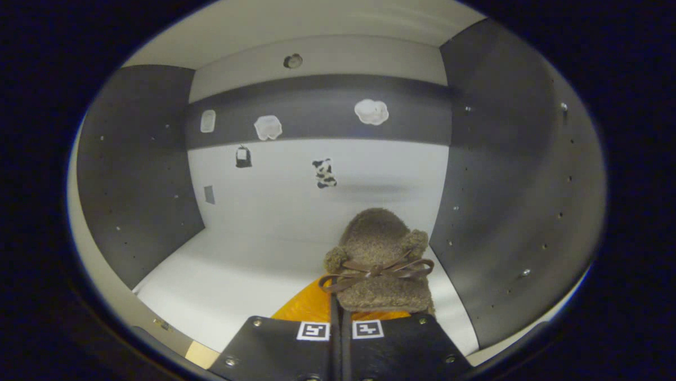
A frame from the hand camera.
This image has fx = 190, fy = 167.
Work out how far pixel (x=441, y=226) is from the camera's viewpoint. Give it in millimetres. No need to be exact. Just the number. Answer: 280
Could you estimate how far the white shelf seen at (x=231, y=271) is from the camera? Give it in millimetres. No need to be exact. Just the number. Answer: 234
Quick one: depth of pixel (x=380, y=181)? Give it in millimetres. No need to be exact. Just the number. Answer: 284
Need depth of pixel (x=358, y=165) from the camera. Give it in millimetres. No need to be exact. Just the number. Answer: 278
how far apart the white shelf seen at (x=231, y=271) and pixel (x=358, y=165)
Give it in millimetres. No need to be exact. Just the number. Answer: 286
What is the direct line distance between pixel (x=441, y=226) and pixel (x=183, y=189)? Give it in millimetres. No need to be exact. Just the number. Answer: 509
